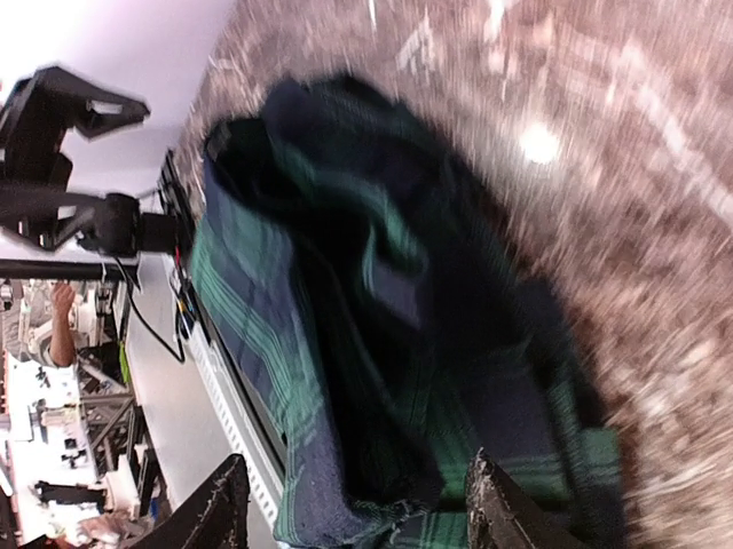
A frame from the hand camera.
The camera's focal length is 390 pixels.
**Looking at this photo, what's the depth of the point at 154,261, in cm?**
66.5

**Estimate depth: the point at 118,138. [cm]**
59.0

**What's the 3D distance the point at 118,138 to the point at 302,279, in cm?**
64.8

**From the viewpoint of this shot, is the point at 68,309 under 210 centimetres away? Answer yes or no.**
Yes.

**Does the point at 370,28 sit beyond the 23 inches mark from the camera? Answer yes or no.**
No.

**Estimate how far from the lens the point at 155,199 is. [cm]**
68.3

